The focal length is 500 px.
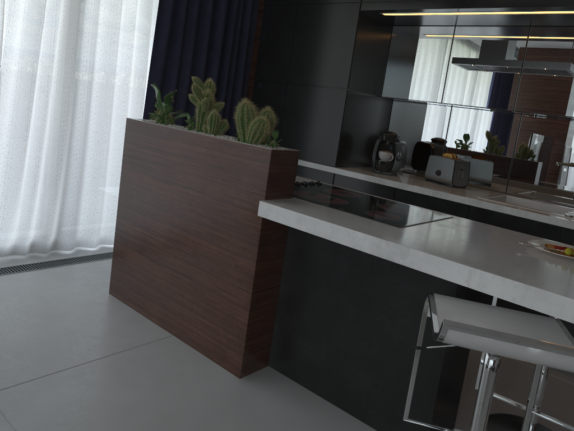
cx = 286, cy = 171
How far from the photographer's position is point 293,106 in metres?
3.82

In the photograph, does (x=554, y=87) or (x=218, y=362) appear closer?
(x=218, y=362)

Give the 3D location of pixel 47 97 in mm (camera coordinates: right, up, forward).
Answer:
(-1429, 438, 2960)

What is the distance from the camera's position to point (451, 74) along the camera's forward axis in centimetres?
351

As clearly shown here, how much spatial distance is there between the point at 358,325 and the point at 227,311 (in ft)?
1.86

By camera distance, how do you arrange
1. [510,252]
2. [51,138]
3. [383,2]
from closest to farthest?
[510,252] → [51,138] → [383,2]

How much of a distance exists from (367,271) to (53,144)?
219cm

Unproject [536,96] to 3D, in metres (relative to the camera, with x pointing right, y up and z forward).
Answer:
(1.59, 0.47, 3.16)

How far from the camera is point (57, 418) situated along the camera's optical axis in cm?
166

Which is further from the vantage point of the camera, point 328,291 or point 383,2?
point 383,2

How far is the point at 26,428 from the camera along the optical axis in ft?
5.23

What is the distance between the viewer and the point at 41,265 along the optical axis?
2959mm

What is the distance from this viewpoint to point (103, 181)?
3.32 m

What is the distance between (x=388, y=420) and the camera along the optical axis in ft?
5.94

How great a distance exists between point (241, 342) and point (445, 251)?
37.9 inches

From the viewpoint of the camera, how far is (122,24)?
329cm

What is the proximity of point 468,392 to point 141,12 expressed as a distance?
2.96 metres

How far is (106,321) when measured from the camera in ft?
7.83

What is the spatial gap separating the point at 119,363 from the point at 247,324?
0.55m

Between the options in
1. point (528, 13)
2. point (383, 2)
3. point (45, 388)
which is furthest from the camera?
point (383, 2)

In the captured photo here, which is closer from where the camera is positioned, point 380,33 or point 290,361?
point 290,361

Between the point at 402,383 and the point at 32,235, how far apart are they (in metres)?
2.42

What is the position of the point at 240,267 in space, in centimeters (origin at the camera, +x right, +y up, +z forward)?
(-19, -40, 205)
